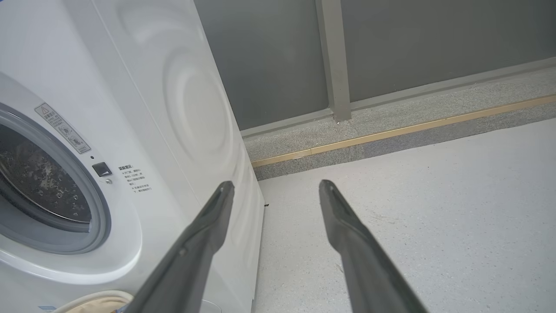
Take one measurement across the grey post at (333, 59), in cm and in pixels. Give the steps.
Real size: about 9.9 cm
Edges: (323, 61), (345, 58)
Apparent size = sqrt((345 - 323)^2 + (61 - 58)^2) = 22 px
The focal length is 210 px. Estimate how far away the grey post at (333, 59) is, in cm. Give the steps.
Distance = focal length * real size / apparent size = 210 * 9.9 / 22 = 94.5 cm
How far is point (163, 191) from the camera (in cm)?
32.3
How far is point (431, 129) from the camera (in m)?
0.94
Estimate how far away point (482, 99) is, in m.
0.96
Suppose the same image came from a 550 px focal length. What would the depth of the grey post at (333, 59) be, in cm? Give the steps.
Distance = focal length * real size / apparent size = 550 * 9.9 / 22 = 247.5 cm
